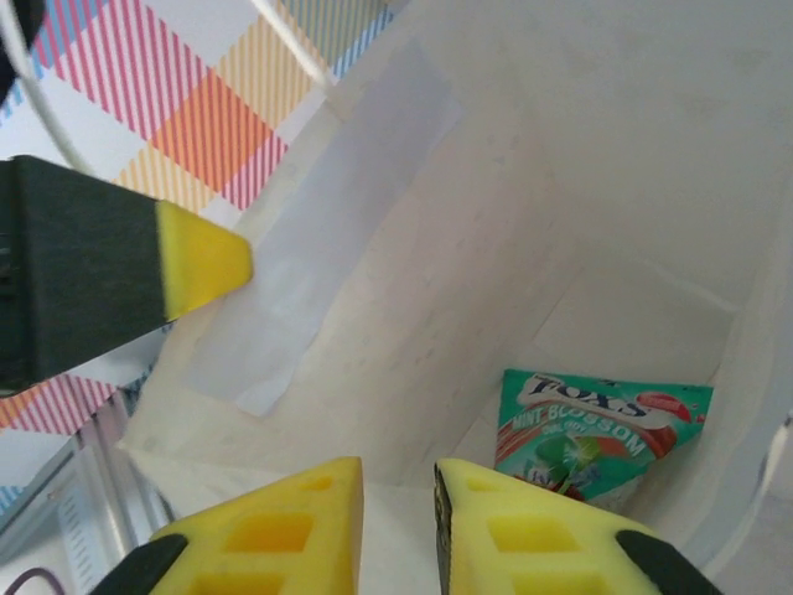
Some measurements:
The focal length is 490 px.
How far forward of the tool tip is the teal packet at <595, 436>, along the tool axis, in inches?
6.7 inches
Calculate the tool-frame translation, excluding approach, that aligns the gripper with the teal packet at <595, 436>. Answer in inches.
right: 5.0 inches / down: 5.6 inches
